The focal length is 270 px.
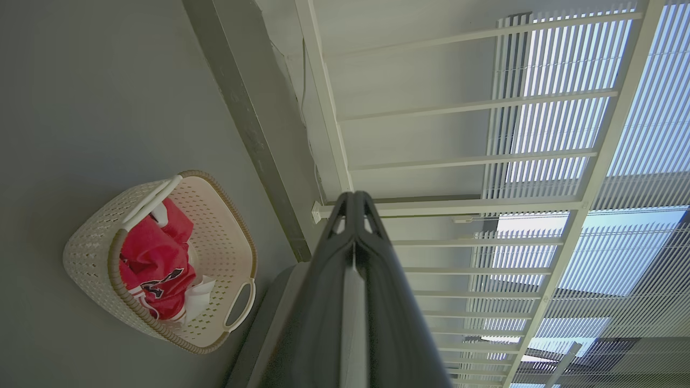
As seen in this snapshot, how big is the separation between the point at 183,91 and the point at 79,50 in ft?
0.679

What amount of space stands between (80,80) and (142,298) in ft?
1.170

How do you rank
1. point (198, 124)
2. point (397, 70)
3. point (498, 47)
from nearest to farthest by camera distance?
point (198, 124), point (498, 47), point (397, 70)

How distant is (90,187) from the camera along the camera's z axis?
0.402 meters

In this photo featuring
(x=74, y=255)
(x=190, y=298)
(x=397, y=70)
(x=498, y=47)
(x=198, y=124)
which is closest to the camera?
(x=74, y=255)

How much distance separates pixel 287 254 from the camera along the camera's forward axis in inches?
40.35

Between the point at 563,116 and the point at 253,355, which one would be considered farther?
the point at 563,116

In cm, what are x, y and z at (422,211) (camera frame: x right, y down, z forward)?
(30.6, 10.3, 102.6)

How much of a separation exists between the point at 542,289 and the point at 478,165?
2.133 ft

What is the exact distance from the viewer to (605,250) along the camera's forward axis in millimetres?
1120

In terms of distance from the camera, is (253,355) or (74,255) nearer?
(74,255)

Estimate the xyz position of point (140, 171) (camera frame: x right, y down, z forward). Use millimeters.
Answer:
(-382, -26, 484)

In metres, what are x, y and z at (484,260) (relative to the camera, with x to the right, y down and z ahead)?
(0.631, 0.338, 1.177)

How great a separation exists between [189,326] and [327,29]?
885mm

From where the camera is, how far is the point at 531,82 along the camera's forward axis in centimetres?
79.9

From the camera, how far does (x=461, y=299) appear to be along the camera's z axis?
1.355 metres

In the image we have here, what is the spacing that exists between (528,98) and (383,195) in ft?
2.157

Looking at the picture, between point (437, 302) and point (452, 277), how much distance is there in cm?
19.6

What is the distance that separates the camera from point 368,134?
42.57 inches

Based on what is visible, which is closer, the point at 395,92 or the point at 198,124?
the point at 198,124

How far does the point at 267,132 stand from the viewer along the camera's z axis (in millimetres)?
797

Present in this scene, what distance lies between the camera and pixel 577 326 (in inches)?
54.98

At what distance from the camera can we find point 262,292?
0.836 meters
